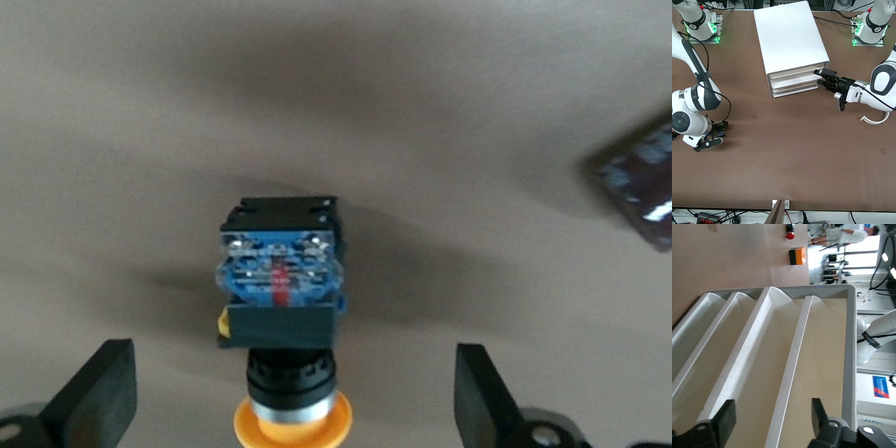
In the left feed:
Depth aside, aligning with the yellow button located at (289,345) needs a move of 3 mm to the left and 3 mm up.
